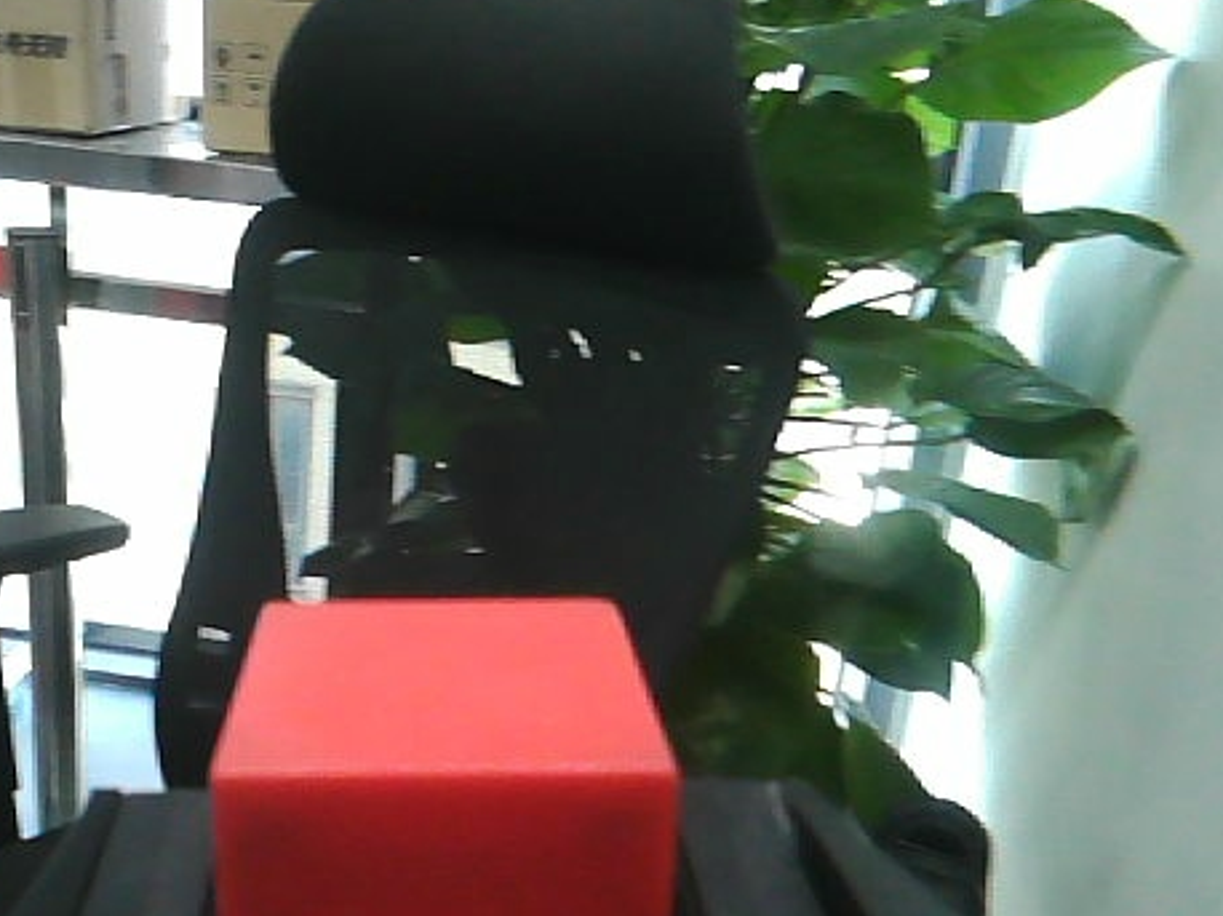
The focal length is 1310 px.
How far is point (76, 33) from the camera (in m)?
1.356
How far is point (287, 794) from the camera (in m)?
0.087
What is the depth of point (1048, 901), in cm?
129.9
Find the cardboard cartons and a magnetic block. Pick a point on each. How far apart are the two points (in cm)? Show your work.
Cardboard cartons: at (14, 28), depth ≈ 135.9 cm
Magnetic block: at (447, 850), depth ≈ 8.8 cm
Offset across the image ≈ 67.3 cm
Depth offset = 135.9 - 8.8 = 127.1 cm
Straight-line distance = √(offset across the image² + depth offset²) = √(67.3² + 127.1²) = 143.8 cm
